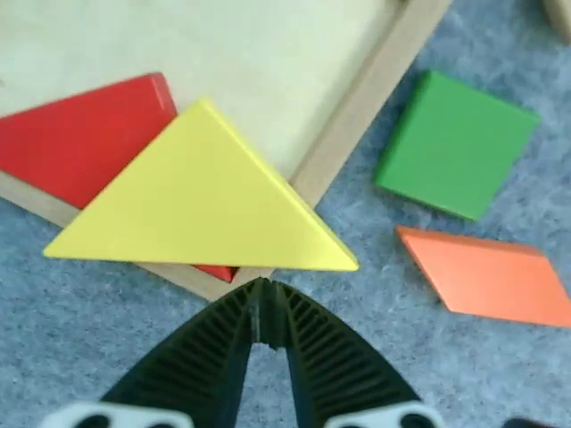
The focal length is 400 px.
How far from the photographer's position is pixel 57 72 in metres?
0.117

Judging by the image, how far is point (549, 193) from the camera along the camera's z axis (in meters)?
0.127

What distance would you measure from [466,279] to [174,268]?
0.094 m

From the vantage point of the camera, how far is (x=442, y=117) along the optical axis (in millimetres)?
112

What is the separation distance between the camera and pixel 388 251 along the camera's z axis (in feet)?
0.449

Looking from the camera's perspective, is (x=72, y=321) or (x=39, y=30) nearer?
(x=39, y=30)

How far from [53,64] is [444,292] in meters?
0.137

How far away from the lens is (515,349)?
0.150 m

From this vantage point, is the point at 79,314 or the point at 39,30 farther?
the point at 79,314

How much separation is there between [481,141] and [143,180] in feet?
0.315

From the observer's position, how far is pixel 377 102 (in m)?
0.112

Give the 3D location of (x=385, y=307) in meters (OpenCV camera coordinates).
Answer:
(0.033, 0.033, 0.145)

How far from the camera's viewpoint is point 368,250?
0.137 metres

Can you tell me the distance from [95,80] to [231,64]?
0.040m

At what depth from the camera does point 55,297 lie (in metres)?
0.148

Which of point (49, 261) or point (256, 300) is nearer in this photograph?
point (256, 300)

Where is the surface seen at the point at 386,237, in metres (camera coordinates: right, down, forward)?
(0.031, 0.008, 0.135)
